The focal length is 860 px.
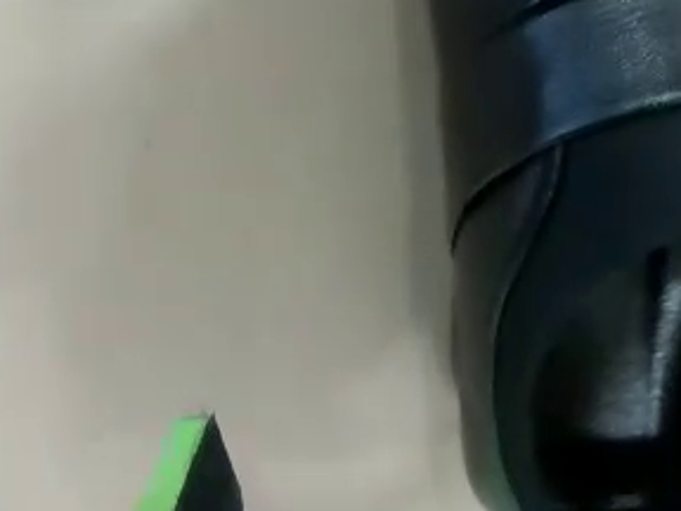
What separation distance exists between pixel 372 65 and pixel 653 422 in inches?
4.11

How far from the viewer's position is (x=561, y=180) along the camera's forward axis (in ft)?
0.42

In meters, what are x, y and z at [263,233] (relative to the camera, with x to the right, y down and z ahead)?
(-0.020, -0.005, 0.218)

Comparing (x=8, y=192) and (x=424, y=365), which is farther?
(x=424, y=365)

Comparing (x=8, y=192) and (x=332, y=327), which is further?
(x=332, y=327)

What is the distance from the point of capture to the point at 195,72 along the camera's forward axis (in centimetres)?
19.8

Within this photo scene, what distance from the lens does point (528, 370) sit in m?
0.14

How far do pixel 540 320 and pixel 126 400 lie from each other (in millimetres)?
138

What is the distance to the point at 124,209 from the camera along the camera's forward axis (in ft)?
0.69

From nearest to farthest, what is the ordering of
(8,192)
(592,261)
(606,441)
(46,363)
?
(592,261) < (606,441) < (8,192) < (46,363)

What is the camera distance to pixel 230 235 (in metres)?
0.22

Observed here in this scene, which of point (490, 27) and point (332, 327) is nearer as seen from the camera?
point (490, 27)

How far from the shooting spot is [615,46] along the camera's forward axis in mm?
125

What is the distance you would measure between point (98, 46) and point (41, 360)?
8.8 cm

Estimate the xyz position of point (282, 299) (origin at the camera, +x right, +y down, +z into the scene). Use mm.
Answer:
(-15, 12, 227)

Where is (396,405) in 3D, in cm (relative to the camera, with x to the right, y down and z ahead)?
(1.5, 4.4, 24.6)

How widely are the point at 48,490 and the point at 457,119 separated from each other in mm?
173

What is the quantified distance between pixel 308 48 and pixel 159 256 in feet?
0.21

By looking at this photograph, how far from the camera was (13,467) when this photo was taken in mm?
240

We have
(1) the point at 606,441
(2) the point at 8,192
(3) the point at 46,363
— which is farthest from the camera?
(3) the point at 46,363

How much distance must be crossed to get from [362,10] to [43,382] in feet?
0.43

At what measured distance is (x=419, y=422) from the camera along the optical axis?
0.25m

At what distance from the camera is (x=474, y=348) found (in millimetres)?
154
